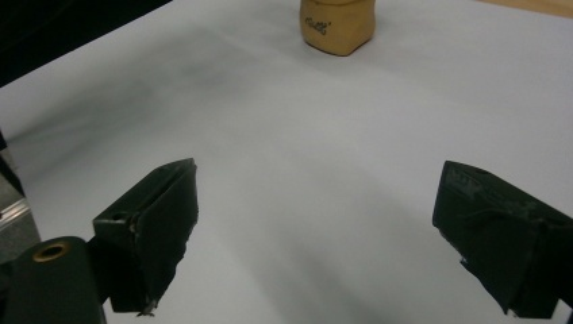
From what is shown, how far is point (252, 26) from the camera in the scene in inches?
15.88

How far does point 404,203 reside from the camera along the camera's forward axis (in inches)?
8.16

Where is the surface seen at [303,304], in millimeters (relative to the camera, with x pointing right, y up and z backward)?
(11, -87, -179)

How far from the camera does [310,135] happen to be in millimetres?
262

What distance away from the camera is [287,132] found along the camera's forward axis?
0.268 m

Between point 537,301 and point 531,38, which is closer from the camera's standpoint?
point 537,301

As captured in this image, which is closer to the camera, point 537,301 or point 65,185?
point 537,301

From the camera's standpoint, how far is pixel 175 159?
273mm

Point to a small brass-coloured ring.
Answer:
[49,251]

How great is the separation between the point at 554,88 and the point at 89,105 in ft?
1.562

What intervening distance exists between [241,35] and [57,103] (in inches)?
9.85

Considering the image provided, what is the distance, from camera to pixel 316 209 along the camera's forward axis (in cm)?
21.6

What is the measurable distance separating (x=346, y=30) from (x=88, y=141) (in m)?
0.297

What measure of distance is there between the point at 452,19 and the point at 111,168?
15.69 inches

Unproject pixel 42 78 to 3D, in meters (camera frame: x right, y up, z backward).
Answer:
(-0.348, 0.119, -0.417)

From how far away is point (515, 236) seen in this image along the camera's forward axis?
0.063 metres

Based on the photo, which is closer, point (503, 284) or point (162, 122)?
point (503, 284)

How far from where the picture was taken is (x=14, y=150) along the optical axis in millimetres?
325
